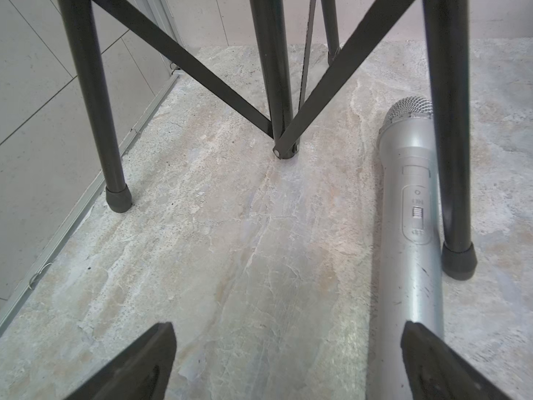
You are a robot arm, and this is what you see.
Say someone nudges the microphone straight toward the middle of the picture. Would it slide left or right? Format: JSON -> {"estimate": "left"}
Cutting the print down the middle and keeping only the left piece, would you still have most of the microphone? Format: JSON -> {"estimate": "no"}
